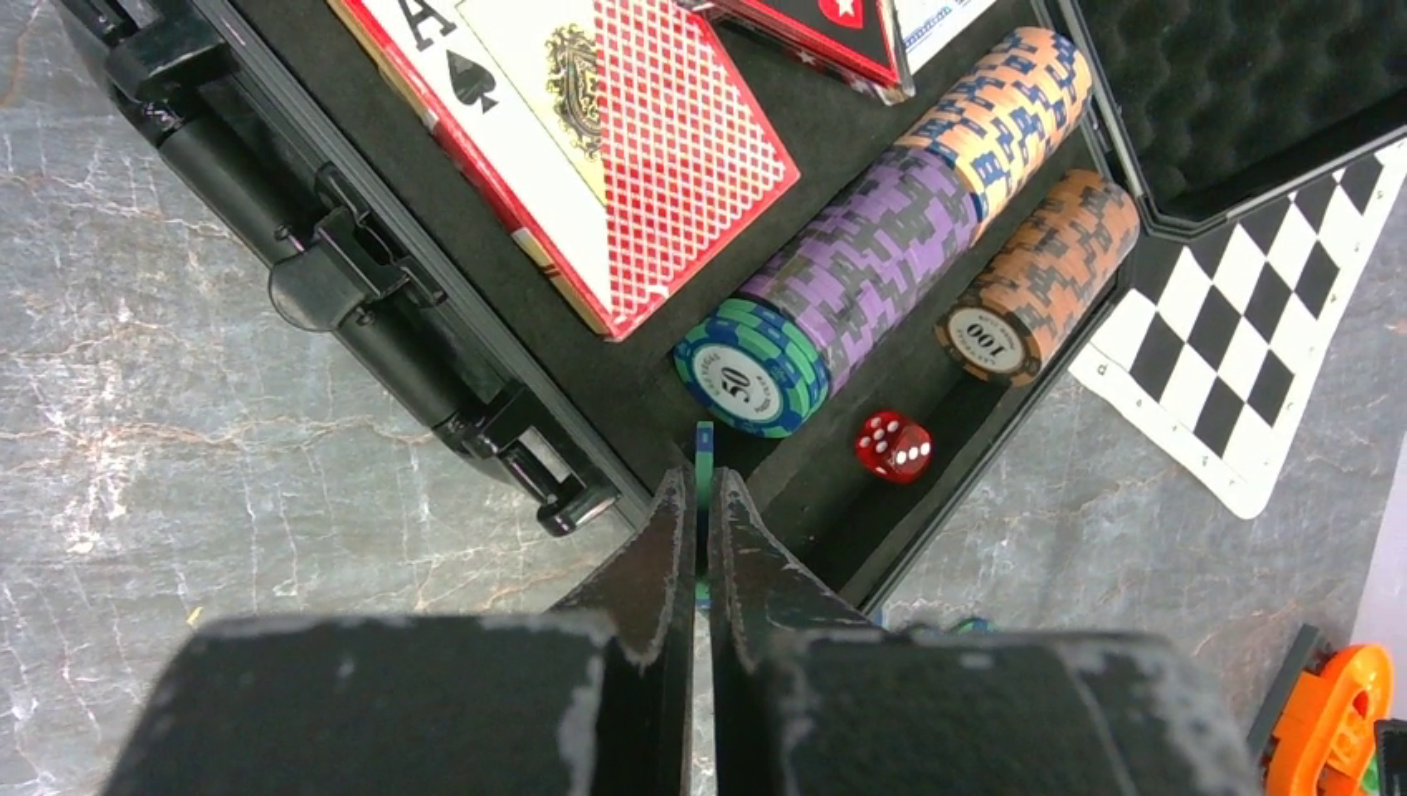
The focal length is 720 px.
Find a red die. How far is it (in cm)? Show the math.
Position in the image: (891, 443)
Edge pixels: (861, 430), (927, 465)
Size in the image = sqrt((927 - 861)**2 + (465 - 430)**2) = 75 px
Actual size ~ 2.4 cm
Distance = focal length * actual size / size in the image = 720 * 2.4 / 75 = 23.0 cm
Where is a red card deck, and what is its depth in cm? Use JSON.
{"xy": [583, 100], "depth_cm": 15.2}
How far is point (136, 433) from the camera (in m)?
0.182
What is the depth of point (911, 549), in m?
0.225
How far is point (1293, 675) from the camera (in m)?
0.471
